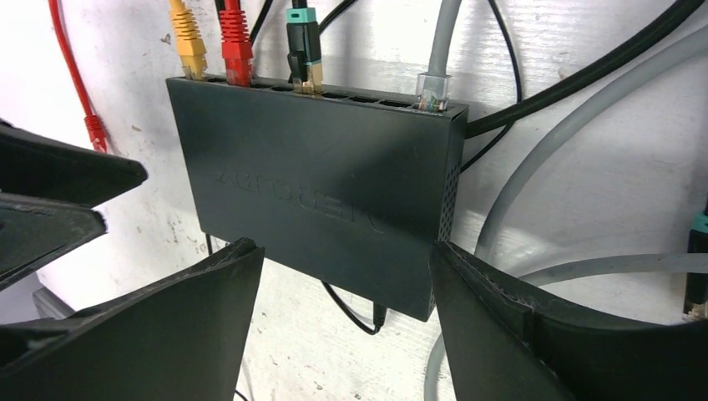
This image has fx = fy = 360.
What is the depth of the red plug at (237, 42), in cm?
17.4
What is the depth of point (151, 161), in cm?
30.2
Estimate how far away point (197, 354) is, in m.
0.088
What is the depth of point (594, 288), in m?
0.153
